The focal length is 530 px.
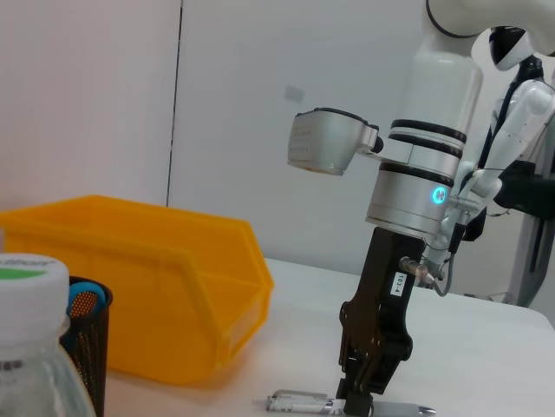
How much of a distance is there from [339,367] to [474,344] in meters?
0.19

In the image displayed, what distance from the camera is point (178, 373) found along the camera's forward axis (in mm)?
429

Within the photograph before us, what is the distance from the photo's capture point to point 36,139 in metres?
0.58

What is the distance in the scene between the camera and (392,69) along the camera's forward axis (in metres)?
0.78

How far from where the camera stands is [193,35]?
2.773ft

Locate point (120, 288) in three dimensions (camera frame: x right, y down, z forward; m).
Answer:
(-0.122, 0.063, 0.426)

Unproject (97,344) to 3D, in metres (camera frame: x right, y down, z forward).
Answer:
(-0.108, 0.083, 0.331)

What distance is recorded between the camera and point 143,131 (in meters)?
0.79

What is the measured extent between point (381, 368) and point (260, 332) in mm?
192

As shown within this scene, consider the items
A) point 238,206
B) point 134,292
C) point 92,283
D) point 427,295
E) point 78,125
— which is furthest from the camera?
point 238,206

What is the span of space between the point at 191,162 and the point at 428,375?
0.53 meters

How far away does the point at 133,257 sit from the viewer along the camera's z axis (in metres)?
0.41

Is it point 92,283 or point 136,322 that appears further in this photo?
point 136,322

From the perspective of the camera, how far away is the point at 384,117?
31.38 inches

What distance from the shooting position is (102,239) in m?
0.42

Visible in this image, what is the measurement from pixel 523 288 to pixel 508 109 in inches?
25.50

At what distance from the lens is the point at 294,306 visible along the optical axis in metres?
0.65

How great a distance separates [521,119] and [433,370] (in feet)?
4.68

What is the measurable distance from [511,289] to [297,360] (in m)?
1.77

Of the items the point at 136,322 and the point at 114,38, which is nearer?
the point at 136,322

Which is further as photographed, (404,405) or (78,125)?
(78,125)

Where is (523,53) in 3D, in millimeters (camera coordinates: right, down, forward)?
(869, -544, 1842)

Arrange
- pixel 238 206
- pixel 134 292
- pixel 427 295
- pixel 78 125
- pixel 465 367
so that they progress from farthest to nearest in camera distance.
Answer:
pixel 238 206 > pixel 427 295 > pixel 78 125 > pixel 465 367 > pixel 134 292
